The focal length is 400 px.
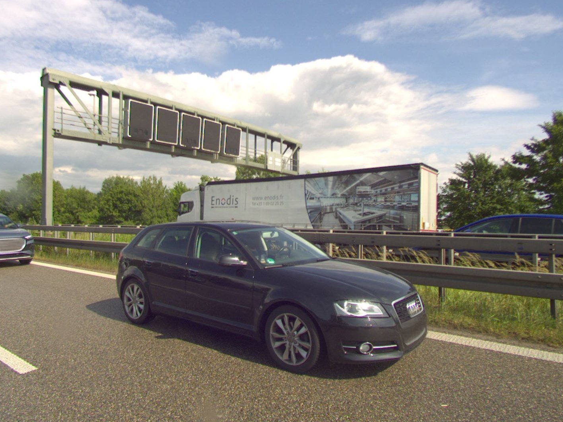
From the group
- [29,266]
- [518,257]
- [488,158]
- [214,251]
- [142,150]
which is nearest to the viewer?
[214,251]

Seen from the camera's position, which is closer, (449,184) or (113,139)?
(449,184)

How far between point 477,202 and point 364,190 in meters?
4.64

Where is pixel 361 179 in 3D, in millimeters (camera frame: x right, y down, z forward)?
(3765, -1486, 19616)

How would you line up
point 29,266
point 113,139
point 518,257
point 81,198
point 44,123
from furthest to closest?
point 81,198 → point 113,139 → point 44,123 → point 29,266 → point 518,257

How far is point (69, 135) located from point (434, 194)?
1619 cm

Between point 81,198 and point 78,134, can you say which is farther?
point 81,198

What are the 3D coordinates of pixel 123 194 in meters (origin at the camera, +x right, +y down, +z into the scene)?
(-22.59, -2.32, 54.55)

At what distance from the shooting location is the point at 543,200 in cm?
2811

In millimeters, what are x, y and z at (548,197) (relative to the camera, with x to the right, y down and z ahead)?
(18223, -933, 29721)

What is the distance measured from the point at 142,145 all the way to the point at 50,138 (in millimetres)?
4735

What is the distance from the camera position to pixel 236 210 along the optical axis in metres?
24.0

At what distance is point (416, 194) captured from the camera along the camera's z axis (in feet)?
59.3

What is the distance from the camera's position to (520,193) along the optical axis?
3488cm

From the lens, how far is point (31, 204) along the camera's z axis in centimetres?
7401

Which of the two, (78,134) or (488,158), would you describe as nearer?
(78,134)

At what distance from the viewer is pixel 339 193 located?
797 inches

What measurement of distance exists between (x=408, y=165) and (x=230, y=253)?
14618 mm

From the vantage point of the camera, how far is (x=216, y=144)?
949 inches

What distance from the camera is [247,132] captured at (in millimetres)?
27351

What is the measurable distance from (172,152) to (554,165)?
23.1 m

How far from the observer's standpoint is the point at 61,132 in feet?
55.2

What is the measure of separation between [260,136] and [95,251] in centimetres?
2010
